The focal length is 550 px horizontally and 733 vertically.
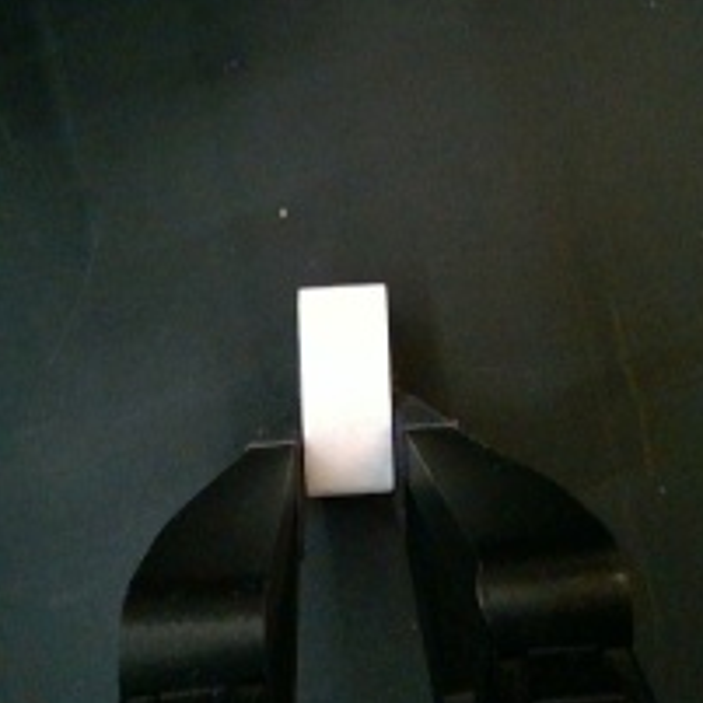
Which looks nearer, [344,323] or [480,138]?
[344,323]

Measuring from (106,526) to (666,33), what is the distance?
7.75 inches

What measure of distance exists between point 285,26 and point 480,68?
5.8 cm

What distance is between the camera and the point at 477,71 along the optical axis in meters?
0.159

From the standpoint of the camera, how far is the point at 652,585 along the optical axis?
0.163 meters

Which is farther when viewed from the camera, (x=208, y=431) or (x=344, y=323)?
(x=208, y=431)

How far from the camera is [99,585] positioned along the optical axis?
6.37 inches

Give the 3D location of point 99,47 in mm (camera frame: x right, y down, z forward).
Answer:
(-75, -68, 158)

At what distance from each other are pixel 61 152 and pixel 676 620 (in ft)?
0.686

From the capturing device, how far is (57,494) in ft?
0.530

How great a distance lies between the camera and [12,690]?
0.163 meters

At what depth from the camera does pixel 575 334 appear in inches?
6.33

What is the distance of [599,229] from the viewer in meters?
0.160

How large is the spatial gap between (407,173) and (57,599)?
0.141 metres

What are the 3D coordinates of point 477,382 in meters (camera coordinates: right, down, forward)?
(0.036, 0.007, 0.161)

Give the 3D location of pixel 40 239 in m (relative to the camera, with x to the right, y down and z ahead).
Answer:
(-0.093, -0.025, 0.160)

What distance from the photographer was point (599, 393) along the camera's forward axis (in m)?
0.161

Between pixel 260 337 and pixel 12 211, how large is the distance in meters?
0.080

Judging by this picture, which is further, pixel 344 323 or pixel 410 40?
pixel 410 40

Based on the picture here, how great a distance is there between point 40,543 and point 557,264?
16.6 cm

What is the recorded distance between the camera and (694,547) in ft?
0.533
